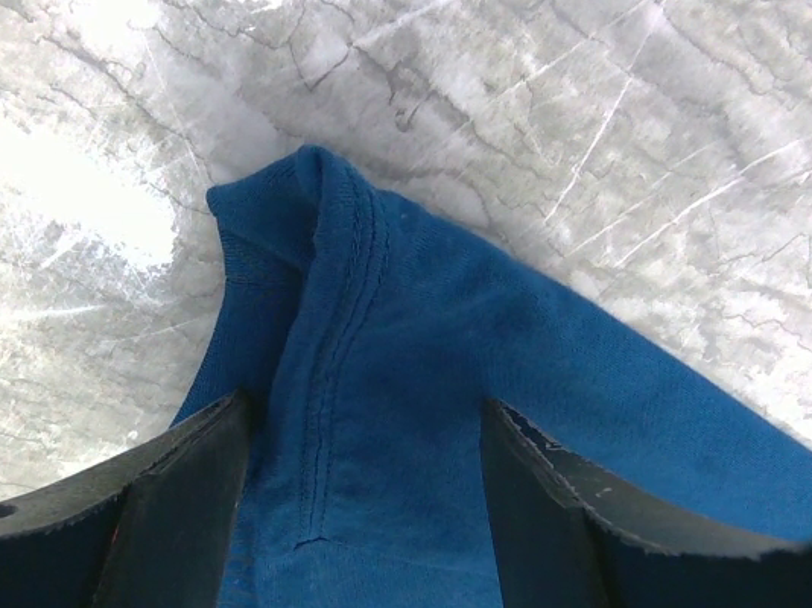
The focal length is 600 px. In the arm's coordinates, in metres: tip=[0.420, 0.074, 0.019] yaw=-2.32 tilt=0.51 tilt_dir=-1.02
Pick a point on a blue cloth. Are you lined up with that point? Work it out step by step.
Blue cloth: pixel (370, 326)
Spot straight below the gripper: (362, 405)
Gap right in the picture: about 0.002 m
Gap up in the picture: about 0.021 m
Picture right, in the arm's axes = (cos(yaw), sin(yaw)) = (cos(-2.32), sin(-2.32)) = (-0.681, -0.732)
Picture up, in the arm's axes = (-sin(yaw), cos(yaw)) = (0.732, -0.681)
Move = gap right * picture right + gap up * picture up = 0.002 * (-0.681, -0.732) + 0.021 * (0.732, -0.681) = (0.014, -0.016) m
New position = tip + move = (0.420, 0.074) + (0.014, -0.016) = (0.434, 0.058) m
Distance to move = sqrt(0.014^2 + (-0.016)^2) = 0.021 m
Lined up (within 0.02 m)? 0.021 >= 0.02, so no
